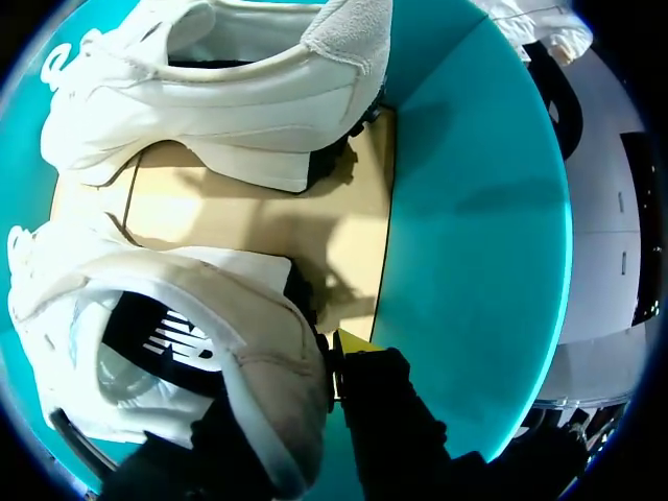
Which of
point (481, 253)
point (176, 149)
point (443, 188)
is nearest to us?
point (481, 253)

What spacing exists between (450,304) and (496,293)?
0.028 meters

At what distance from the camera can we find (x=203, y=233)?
5.40 inches

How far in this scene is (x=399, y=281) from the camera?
142 mm

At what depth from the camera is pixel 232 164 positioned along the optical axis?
0.393 ft

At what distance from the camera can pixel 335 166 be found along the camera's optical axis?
0.155m

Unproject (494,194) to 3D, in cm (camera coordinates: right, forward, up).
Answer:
(7.4, 7.4, 2.4)

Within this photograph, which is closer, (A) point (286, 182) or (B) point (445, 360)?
(B) point (445, 360)

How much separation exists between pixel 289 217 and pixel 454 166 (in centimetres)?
11.1

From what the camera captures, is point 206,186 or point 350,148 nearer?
point 206,186

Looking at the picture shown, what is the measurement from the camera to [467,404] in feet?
0.204

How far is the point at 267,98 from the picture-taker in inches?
2.59

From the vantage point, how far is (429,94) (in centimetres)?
12.0

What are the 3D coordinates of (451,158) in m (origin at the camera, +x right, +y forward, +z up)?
(0.072, 0.103, 0.051)

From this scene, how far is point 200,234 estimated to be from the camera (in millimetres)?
137

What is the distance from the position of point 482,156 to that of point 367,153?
10.1cm

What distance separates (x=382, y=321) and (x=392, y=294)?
2.2 centimetres

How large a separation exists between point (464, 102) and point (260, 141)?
0.382 ft

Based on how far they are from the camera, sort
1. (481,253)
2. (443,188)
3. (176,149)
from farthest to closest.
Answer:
(176,149) > (443,188) > (481,253)

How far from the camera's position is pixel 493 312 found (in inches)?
2.64

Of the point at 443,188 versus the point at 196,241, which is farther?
the point at 196,241

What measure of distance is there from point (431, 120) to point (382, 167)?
0.059 m

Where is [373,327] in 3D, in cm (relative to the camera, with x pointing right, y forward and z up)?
(3.8, 16.4, -6.2)
